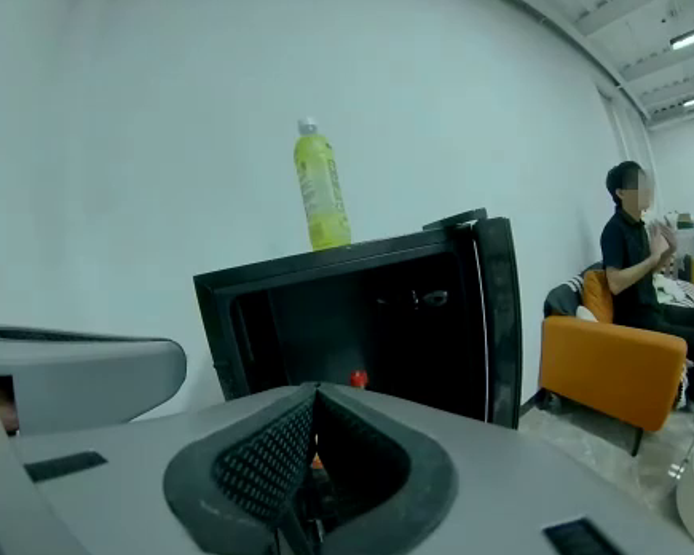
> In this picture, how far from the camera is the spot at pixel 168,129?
Approximately 51.0 cm
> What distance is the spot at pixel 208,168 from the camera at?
Approximately 56.0 cm
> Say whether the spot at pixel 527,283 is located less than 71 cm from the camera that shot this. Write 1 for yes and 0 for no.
0
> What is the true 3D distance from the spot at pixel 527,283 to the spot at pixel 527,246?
Approximately 16.6 cm
